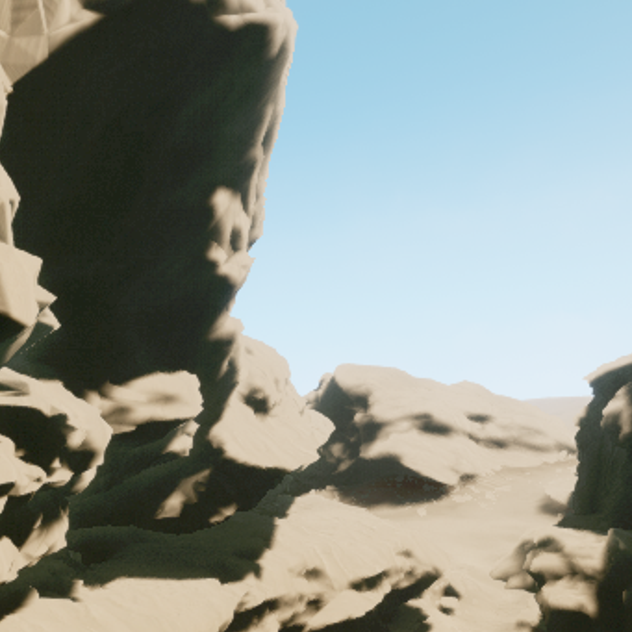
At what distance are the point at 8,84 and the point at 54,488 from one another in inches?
547

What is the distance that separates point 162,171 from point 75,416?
12.5 metres

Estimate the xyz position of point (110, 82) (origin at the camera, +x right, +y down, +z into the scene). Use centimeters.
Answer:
(-861, -959, 2431)

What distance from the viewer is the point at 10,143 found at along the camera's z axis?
20.0m

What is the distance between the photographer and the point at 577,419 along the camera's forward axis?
45.5m

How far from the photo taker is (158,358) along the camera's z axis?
32.0m

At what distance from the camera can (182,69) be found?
26.2 meters

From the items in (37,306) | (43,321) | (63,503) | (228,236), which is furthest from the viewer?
(228,236)

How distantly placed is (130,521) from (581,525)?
28.5 m

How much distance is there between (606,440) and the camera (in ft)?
136

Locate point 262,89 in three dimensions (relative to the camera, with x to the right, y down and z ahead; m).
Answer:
(-2.97, -11.65, 31.12)

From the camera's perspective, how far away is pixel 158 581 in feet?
100

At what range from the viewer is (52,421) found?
19.2 metres

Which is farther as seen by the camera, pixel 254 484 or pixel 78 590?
pixel 254 484

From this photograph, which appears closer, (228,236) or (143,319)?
(143,319)

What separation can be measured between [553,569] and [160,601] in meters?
20.1

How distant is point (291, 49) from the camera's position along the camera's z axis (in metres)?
31.9

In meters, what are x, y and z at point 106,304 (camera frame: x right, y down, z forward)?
(-10.37, -0.51, 28.31)

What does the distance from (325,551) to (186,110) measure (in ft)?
91.5

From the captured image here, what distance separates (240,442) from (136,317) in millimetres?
10925

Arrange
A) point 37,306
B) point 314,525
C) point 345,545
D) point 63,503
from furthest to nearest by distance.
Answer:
point 314,525
point 345,545
point 63,503
point 37,306

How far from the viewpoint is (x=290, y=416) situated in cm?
4361
